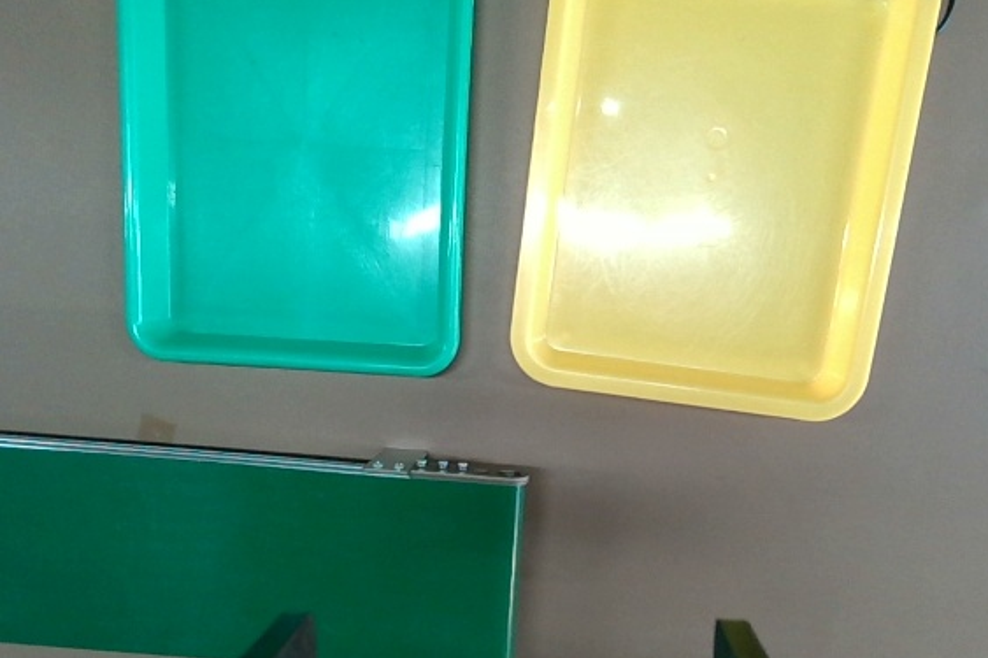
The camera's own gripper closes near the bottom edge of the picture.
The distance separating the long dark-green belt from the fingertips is 15.5 in.
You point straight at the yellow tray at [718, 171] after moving 5.0 in to the right and 7.0 in up.
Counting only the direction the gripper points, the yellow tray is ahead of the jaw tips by 14.3 in.
